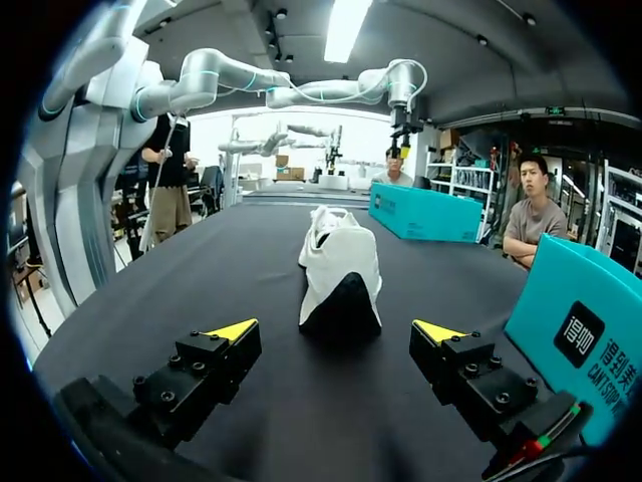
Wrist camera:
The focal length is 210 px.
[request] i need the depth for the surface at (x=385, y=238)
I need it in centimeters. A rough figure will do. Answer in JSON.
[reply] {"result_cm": 57}
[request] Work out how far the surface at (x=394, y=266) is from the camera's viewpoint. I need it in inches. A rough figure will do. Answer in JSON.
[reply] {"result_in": 16}
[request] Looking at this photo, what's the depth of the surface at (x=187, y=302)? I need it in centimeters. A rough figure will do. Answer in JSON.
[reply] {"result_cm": 23}
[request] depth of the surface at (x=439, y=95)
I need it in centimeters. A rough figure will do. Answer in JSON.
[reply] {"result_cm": 357}
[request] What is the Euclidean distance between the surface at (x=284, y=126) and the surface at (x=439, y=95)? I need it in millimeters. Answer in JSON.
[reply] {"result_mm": 4383}
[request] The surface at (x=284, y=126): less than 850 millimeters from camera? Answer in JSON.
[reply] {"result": false}
